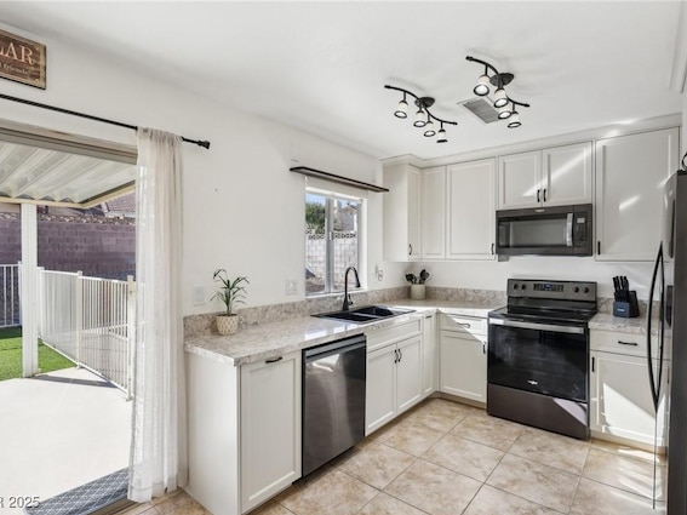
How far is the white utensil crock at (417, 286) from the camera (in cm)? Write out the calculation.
Opposite edges: (422, 269), (422, 299)
Physical size ≈ 35.7 cm
Size in the image = 299 − 269 = 30 px
Focal length ≈ 370 px
Distance from the camera = focal length × physical size / size in the image = 370 × 35.7 / 30 = 440.3 cm
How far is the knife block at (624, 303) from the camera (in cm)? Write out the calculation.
Opposite edges: (626, 290), (626, 318)
Physical size ≈ 22.1 cm
Size in the image = 318 − 290 = 28 px
Distance from the camera = focal length × physical size / size in the image = 370 × 22.1 / 28 = 292.0 cm
